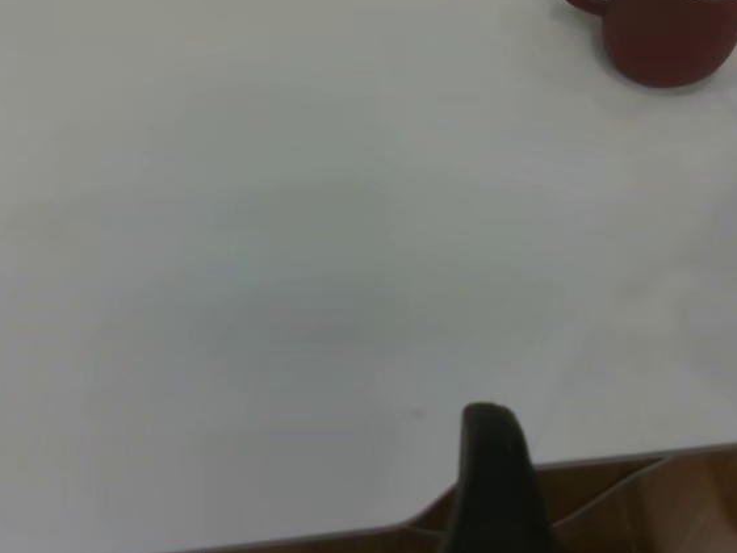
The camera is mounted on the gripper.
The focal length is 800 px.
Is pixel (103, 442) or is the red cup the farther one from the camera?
The farther one is the red cup.
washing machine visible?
Nope.
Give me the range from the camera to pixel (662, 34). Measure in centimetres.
It's 54.6 cm away.
